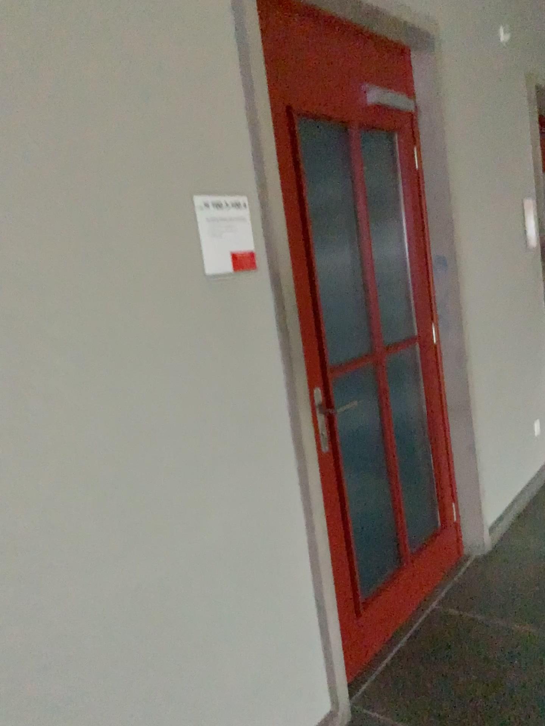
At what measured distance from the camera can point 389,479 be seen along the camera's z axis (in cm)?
265

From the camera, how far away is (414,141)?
269 cm

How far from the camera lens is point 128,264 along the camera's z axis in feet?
4.60

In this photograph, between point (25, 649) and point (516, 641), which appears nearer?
point (25, 649)

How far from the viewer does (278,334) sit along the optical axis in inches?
71.3

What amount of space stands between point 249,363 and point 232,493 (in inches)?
14.3

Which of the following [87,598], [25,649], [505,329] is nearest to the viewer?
[25,649]

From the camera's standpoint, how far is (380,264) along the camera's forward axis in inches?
97.0

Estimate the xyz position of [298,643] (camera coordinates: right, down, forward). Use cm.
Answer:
(8, 89, 186)

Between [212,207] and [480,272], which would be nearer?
[212,207]

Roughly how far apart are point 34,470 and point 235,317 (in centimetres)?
69

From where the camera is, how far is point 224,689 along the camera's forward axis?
5.27 ft

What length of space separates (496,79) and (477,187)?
75cm

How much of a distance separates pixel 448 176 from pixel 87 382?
6.88 ft

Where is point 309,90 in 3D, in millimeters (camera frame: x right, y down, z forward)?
(131, -907, 2082)

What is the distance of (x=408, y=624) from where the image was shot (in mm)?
2461

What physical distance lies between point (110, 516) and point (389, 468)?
156cm

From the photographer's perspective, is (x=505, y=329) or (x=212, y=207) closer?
(x=212, y=207)

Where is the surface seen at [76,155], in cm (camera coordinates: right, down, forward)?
(-42, -43, 130)

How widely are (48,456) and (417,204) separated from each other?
6.63ft

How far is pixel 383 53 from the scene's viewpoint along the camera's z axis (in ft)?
8.26

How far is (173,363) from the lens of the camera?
150 cm

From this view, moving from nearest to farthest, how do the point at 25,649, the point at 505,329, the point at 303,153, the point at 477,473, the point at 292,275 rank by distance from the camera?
the point at 25,649
the point at 292,275
the point at 303,153
the point at 477,473
the point at 505,329
